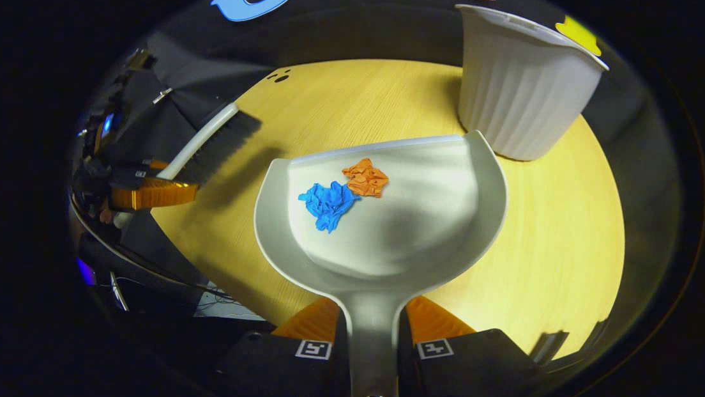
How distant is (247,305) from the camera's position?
213mm

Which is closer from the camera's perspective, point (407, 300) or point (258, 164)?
point (407, 300)

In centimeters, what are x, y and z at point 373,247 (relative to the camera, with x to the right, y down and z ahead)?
(1.6, 4.4, 15.5)

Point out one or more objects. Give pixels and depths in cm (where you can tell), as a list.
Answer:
- white plastic dustpan (409,233): 15.2 cm
- crumpled blue paper scrap (329,202): 18.5 cm
- white ribbed plastic garbage bin (523,87)
- crumpled orange paper scrap (366,179): 18.4 cm

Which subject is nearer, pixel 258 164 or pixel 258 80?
pixel 258 164

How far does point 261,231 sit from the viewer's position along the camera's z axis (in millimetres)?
152

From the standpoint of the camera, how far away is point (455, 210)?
0.145 meters

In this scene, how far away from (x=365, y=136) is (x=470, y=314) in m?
0.312

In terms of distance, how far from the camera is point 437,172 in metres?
0.163

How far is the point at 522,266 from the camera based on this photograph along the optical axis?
0.155 m

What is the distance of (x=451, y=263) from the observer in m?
0.119

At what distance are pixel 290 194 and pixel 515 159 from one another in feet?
1.014

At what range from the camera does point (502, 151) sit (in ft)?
0.726

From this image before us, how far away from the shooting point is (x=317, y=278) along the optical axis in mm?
136

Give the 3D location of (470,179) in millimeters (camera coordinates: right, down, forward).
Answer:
(98, -18, 148)

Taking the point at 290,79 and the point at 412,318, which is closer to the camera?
the point at 412,318

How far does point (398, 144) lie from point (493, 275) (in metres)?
0.186

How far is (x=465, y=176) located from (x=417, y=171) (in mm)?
43
